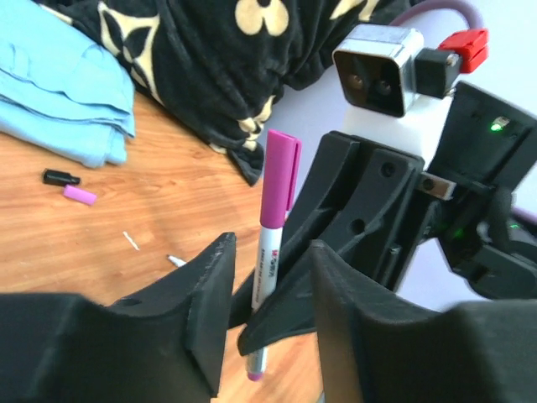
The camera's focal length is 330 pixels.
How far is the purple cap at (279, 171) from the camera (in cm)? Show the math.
Actual size: about 4.0 cm
Edges: (272, 229), (285, 135)
Apparent size = sqrt((285 - 272)^2 + (229 - 135)^2) = 95 px
Distance = focal length * actual size / apparent size = 330 * 4.0 / 95 = 13.9 cm
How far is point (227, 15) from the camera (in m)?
0.473
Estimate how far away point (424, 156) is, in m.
0.177
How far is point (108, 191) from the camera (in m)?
0.391
